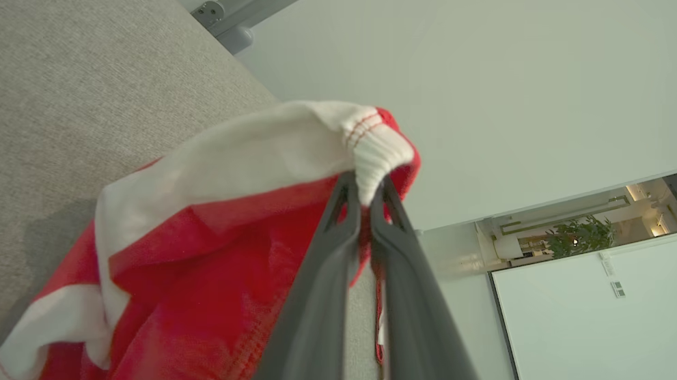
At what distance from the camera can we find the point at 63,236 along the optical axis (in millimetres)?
173

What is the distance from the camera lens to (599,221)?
325.6 cm

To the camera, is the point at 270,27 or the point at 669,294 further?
the point at 669,294

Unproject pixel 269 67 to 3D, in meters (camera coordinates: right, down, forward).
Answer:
(-0.148, -0.263, 0.700)

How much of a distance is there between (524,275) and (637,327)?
32.52 inches

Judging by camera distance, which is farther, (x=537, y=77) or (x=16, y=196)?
(x=537, y=77)

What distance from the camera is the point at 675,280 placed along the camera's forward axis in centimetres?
236.0

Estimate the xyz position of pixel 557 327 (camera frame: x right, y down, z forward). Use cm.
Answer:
(173.2, 109.6, 262.5)

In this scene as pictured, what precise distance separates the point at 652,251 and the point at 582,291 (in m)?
0.628

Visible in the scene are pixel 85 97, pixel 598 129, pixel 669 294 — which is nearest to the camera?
pixel 85 97

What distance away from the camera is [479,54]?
642 millimetres

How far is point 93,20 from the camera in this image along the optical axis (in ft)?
0.704

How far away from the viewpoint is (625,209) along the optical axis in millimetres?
3230

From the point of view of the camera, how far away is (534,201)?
3.320 ft

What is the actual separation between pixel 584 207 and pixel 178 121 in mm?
4140

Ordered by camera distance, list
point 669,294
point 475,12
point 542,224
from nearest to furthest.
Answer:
point 475,12, point 669,294, point 542,224

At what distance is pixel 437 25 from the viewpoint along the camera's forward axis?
59.9cm

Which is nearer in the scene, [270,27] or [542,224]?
[270,27]

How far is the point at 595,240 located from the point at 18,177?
406.7cm

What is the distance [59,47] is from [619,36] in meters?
0.825

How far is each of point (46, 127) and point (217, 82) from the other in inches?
6.27

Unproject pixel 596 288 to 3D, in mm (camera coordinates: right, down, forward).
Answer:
(2076, 798, 2631)

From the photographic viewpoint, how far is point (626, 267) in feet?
8.495
